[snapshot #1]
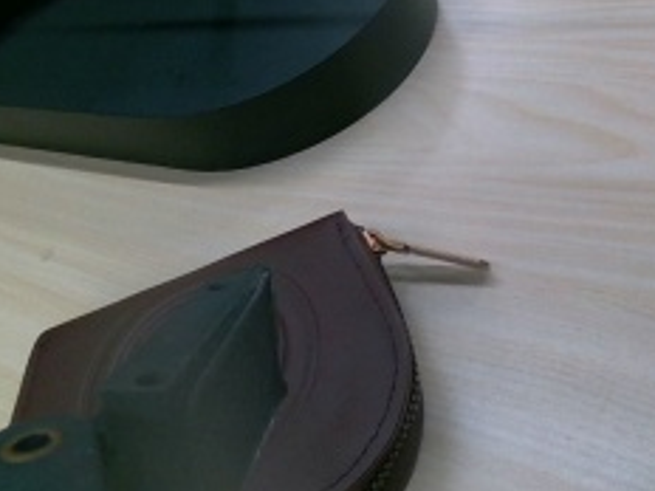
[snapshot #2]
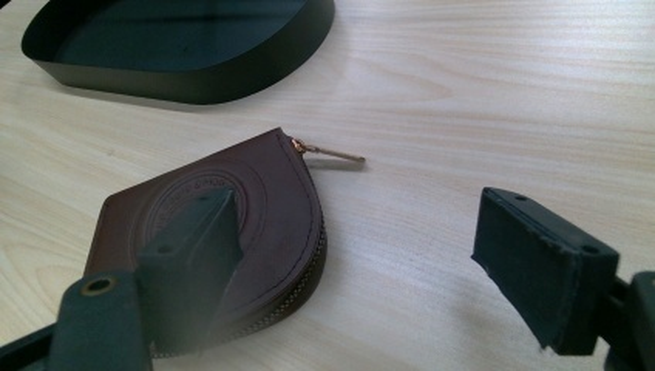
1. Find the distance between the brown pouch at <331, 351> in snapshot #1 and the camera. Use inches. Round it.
around 6 inches
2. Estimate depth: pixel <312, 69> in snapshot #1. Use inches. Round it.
around 9 inches
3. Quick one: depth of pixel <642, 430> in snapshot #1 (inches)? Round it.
around 5 inches
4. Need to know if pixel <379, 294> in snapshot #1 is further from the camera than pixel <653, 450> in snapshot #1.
yes
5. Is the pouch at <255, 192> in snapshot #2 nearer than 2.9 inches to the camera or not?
no
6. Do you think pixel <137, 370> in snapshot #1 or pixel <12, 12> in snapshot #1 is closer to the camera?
pixel <137, 370> in snapshot #1
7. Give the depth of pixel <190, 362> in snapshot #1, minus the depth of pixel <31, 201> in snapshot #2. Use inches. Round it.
-6 inches
